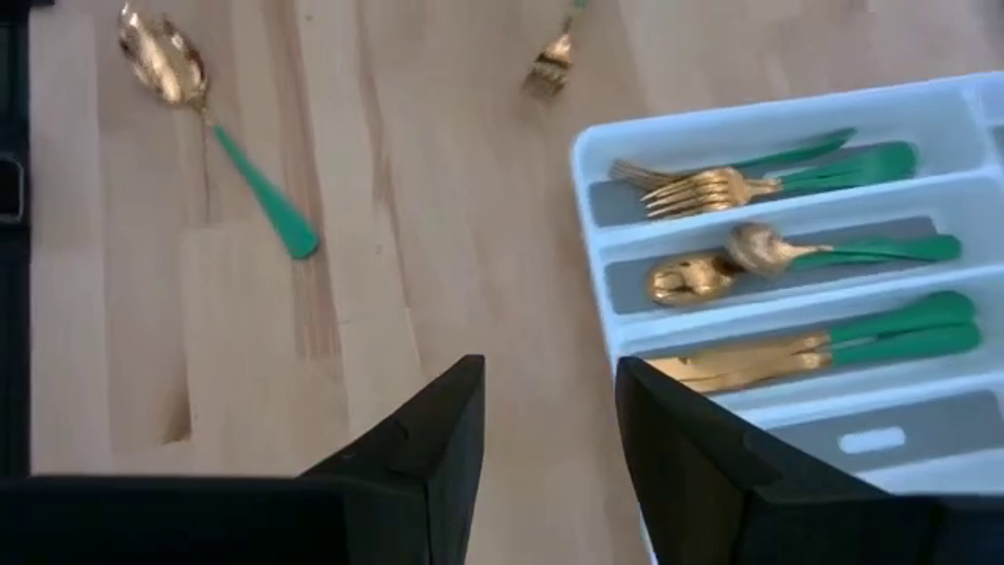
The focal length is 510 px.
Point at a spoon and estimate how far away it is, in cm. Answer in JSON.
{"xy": [168, 68], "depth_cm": 33.5}
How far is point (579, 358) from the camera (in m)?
0.318
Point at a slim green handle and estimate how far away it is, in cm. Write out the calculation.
Position in the image: (938, 248)
Edges: (800, 256), (961, 247)
Size in the image = sqrt((961 - 800)^2 + (256 - 247)^2) = 161 px
Real size ≈ 10.9 cm
Depth = focal length * real size / size in the image = 510 * 10.9 / 161 = 34.5 cm
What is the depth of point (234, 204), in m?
0.331
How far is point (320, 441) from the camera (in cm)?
30.2
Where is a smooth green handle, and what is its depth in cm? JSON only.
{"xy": [294, 229], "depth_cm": 32.7}
